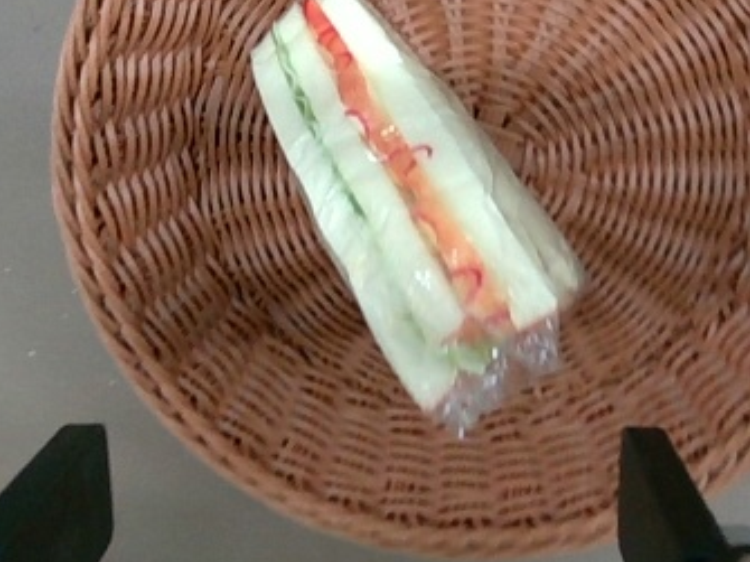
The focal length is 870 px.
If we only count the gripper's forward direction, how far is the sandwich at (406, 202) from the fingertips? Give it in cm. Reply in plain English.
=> Looking down the gripper's axis, the fingertips are behind the sandwich at (406, 202) by 8.9 cm.
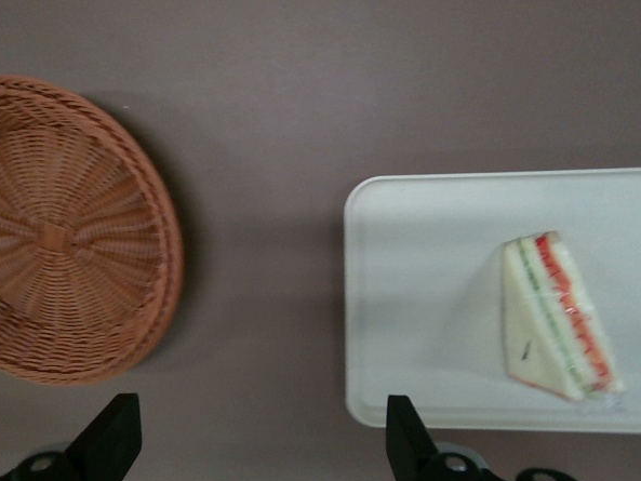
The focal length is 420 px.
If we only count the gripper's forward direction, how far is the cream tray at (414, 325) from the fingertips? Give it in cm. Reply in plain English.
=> Looking down the gripper's axis, the fingertips are behind the cream tray at (414, 325) by 25.8 cm.
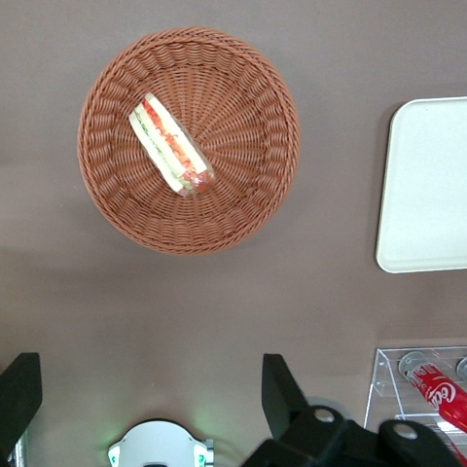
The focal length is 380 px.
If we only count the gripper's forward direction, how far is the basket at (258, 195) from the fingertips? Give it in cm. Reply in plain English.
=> Looking down the gripper's axis, the fingertips are behind the basket at (258, 195) by 39.2 cm.
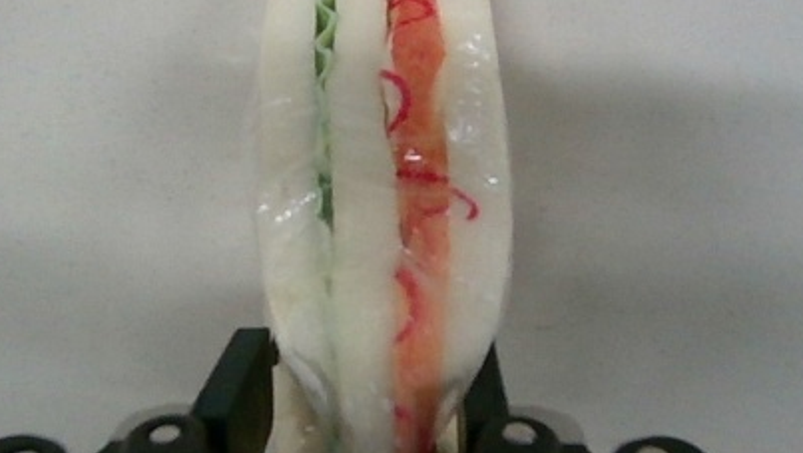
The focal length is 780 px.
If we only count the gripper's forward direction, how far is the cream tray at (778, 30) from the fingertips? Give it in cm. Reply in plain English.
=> Looking down the gripper's axis, the fingertips are behind the cream tray at (778, 30) by 5.3 cm.
